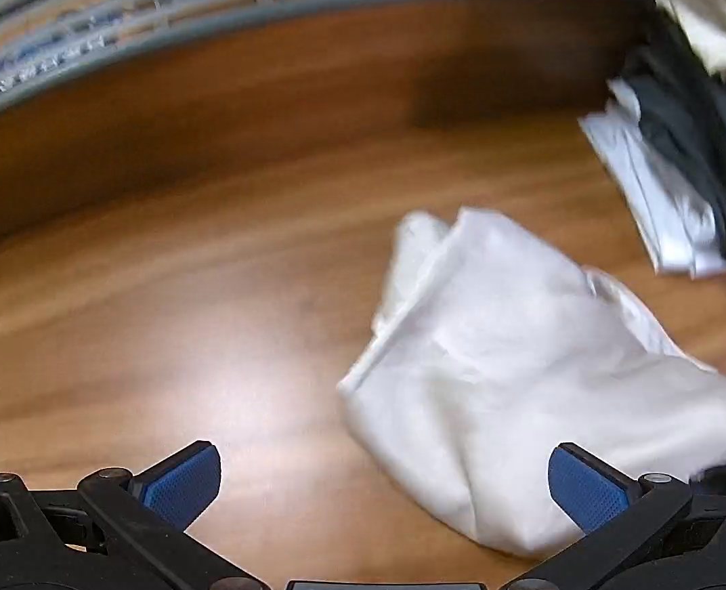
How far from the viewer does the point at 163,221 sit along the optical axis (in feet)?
1.28

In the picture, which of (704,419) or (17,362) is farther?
(17,362)

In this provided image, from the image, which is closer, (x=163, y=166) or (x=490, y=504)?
(x=490, y=504)

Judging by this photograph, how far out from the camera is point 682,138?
308mm

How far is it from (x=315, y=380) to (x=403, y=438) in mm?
68

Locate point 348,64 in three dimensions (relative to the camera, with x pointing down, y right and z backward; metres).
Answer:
(-0.183, -0.014, -0.372)

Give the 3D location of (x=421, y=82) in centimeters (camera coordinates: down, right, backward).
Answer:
(-18.0, 4.8, -40.0)

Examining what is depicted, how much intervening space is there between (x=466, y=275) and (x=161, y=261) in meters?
0.23

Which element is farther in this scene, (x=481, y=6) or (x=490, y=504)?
(x=481, y=6)

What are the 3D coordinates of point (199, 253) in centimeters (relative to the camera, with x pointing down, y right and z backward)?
(-3.2, -12.4, -36.9)

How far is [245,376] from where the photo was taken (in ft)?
1.03

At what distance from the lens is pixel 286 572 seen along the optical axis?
0.26 metres

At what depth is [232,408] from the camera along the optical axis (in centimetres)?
30.4

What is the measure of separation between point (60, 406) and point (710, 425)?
430mm

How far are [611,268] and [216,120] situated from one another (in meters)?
0.33

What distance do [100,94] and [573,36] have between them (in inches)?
15.44

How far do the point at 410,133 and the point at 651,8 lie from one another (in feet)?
0.82

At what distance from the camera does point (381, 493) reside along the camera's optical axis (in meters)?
0.28

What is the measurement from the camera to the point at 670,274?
0.34m

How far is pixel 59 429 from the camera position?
1.003ft

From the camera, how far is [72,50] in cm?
29.5
